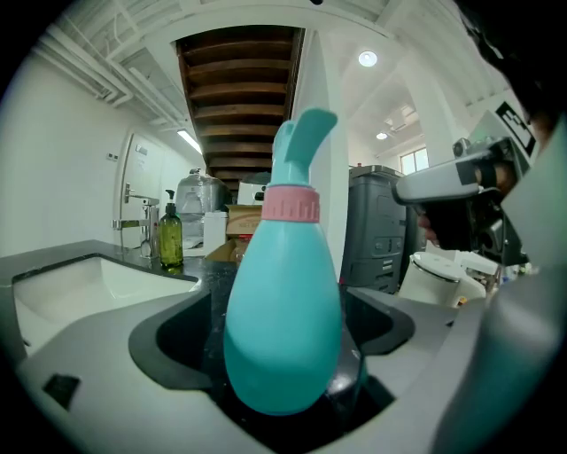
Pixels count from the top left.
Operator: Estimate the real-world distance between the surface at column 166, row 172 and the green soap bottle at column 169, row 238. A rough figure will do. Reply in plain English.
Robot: I get 11 ft.
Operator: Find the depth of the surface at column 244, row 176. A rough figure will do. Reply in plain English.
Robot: Roughly 8 ft.
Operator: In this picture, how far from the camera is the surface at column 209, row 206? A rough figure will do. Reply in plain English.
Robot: 4 ft from the camera.
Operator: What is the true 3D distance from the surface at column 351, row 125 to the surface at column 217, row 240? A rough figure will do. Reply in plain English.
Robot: roughly 23 ft
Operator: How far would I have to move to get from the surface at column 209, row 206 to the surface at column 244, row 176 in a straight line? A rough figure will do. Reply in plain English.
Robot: I get 4 ft.
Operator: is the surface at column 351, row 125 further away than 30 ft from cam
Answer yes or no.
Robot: no
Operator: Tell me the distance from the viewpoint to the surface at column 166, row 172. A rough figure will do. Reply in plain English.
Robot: Looks like 8 ft.
